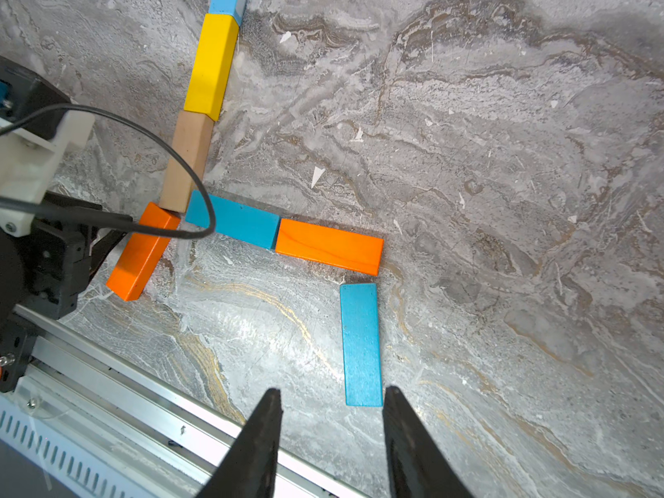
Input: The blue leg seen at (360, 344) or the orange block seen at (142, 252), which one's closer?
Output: blue leg
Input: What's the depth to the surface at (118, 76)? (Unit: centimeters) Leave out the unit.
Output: 30.6
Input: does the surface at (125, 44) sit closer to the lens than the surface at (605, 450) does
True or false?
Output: False
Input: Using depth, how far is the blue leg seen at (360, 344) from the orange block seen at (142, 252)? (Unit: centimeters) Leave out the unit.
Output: 22.1
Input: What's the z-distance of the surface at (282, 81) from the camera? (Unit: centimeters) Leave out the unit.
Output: 26.7
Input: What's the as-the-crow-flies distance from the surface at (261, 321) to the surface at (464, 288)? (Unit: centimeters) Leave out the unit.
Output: 17.7
